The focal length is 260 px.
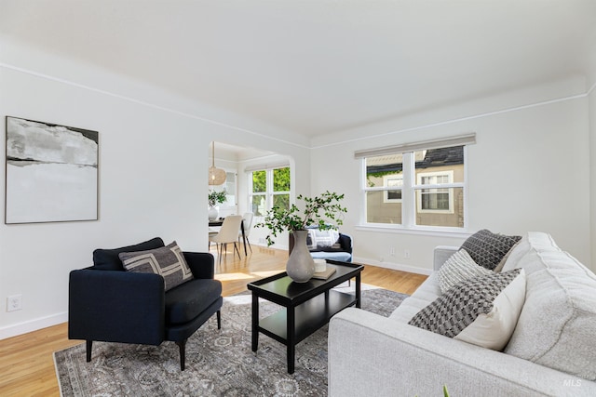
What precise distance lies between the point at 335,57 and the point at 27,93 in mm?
2691

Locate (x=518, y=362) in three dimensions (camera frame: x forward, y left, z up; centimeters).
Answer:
(71, -61, -45)

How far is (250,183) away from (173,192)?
12.4 feet

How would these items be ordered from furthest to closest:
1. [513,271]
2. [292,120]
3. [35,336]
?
[292,120]
[35,336]
[513,271]

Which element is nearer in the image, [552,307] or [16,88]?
[552,307]

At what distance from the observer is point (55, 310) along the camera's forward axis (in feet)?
7.70

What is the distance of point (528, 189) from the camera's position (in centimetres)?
307

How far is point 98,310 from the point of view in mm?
1645

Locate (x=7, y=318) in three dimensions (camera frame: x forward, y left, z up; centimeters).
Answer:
(212, 239, -99)

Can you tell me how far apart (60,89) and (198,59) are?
129 centimetres

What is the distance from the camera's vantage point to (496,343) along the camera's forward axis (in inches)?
31.8

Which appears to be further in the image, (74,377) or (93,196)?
(93,196)

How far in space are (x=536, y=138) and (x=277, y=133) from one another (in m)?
3.52

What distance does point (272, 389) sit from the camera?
1.52 metres

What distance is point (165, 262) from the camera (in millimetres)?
1995

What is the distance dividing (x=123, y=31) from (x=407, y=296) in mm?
3690

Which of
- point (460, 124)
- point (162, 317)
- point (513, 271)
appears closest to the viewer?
point (513, 271)

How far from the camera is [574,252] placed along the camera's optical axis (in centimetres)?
283

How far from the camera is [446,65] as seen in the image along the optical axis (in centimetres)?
253

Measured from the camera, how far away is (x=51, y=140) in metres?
2.28

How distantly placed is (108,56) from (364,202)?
3.88 meters

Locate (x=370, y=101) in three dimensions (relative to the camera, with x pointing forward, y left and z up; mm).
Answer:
(3422, -961, 1289)

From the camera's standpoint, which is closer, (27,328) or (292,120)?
(27,328)
